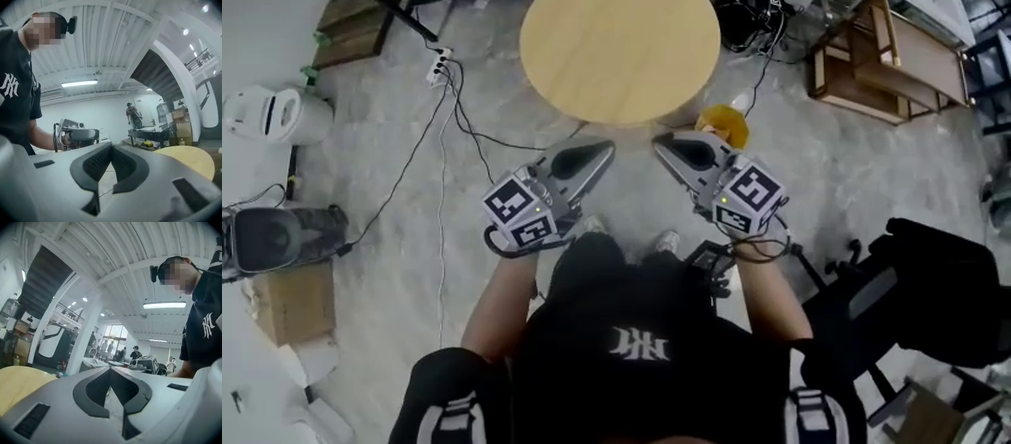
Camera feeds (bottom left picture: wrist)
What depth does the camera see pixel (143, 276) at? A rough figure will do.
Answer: 117 centimeters
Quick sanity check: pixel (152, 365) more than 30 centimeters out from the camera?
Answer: nope
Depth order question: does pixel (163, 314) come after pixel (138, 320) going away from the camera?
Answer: nope
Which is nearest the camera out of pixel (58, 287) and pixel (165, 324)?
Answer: pixel (58, 287)
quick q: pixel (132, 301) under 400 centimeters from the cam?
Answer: yep
